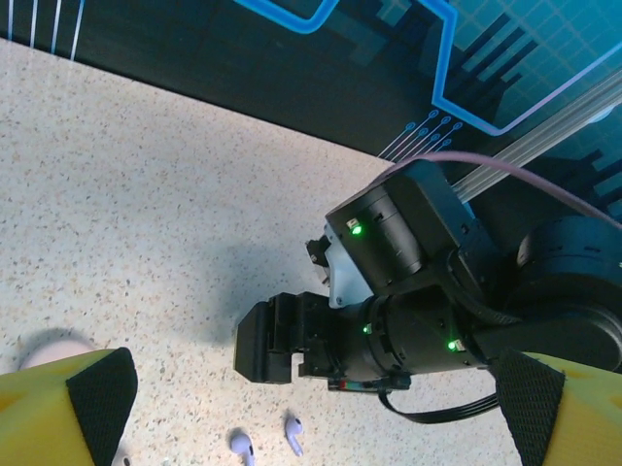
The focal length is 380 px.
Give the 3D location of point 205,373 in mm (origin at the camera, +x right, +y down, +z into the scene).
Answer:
(-94, 126, 337)

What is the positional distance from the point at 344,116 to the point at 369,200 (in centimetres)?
43.9

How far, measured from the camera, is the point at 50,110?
377mm

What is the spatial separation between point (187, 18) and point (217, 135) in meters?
0.137

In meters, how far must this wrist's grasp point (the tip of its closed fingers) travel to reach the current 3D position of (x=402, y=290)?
0.129

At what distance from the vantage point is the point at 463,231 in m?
0.205

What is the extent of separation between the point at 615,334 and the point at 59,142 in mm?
445

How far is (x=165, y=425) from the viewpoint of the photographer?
0.299 metres

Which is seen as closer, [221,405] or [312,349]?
[312,349]

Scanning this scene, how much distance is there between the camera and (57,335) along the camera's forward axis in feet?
0.941

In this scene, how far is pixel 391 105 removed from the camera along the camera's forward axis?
2.007 ft

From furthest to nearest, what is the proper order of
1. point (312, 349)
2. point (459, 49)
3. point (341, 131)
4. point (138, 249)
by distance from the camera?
point (341, 131) > point (459, 49) > point (138, 249) > point (312, 349)

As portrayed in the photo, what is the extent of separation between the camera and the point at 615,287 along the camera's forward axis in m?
0.154

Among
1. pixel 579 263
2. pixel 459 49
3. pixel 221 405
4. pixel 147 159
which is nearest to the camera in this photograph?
pixel 579 263

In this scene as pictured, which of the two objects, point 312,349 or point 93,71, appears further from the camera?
point 93,71

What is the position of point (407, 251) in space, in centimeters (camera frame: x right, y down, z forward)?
(5.2, 1.1, 20.5)

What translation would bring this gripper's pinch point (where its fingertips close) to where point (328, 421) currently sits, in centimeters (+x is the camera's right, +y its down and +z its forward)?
(1.6, 15.8, 29.0)

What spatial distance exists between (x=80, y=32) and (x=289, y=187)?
0.295 metres

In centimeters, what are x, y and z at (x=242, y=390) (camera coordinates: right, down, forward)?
(-6.3, 14.6, 34.8)

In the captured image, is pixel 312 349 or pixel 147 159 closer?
pixel 312 349

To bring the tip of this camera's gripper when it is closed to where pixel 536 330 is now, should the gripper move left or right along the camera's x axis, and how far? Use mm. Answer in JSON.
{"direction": "right", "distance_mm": 98}

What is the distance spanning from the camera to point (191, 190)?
0.429 metres

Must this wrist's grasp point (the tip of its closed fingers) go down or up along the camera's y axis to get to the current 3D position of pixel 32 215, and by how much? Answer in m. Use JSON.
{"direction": "up", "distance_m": 0.049}

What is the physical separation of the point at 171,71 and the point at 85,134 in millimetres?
143

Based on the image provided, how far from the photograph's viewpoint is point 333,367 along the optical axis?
0.268m

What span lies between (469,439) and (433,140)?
501 mm

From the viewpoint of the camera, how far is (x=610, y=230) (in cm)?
19.3
